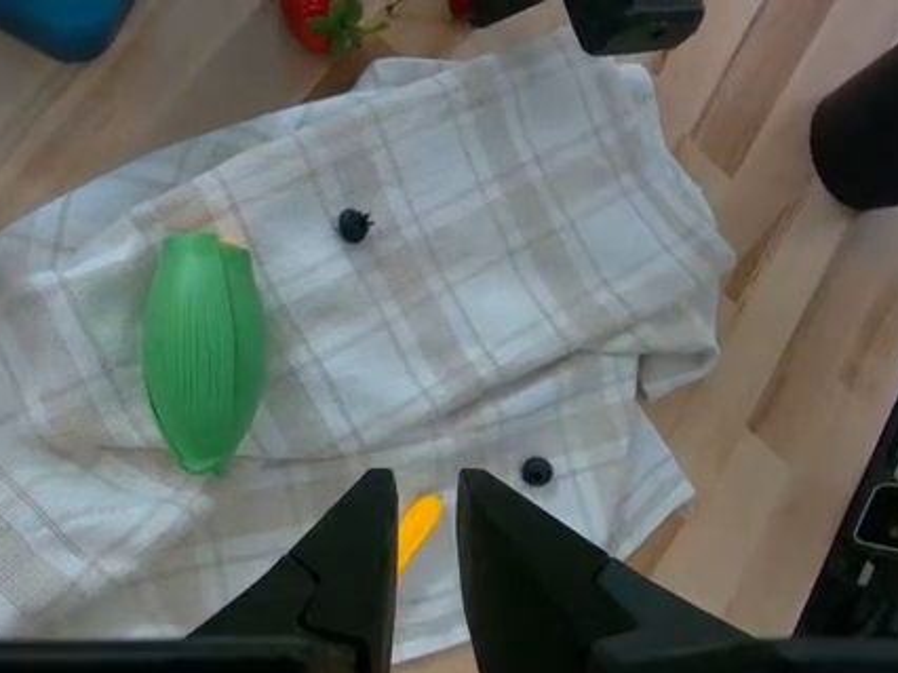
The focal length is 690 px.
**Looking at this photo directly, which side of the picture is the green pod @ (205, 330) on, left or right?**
Left

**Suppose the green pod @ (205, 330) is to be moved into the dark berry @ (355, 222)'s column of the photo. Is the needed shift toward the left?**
No

